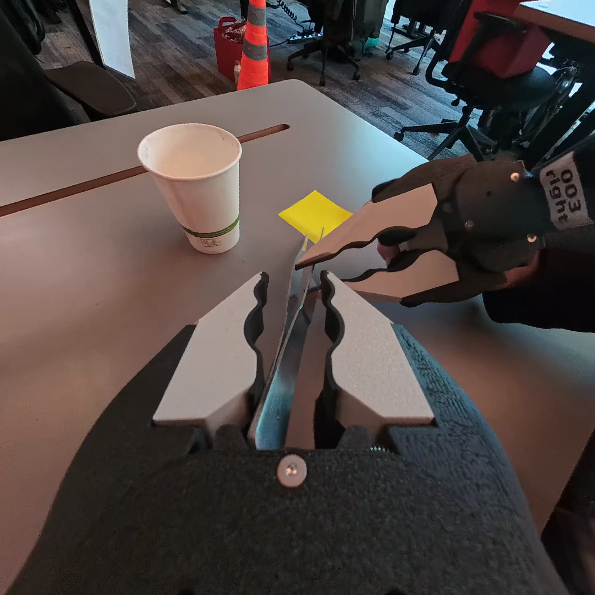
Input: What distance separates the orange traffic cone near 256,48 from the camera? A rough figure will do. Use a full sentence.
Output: The distance between the lens and the orange traffic cone near 256,48 is 122 cm.
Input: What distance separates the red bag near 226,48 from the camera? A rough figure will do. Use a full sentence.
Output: The distance between the lens and the red bag near 226,48 is 196 cm.
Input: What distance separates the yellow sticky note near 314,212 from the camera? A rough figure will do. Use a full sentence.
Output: The distance between the lens and the yellow sticky note near 314,212 is 36 cm.
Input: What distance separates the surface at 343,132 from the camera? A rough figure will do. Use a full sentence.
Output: The distance between the lens and the surface at 343,132 is 48 cm.
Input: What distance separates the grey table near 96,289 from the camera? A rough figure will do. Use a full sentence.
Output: The distance between the lens and the grey table near 96,289 is 27 cm.
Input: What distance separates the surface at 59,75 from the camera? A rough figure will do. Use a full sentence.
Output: The distance between the lens and the surface at 59,75 is 49 cm.
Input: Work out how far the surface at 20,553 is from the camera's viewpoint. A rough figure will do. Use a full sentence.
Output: The surface at 20,553 lies at roughly 17 cm from the camera.
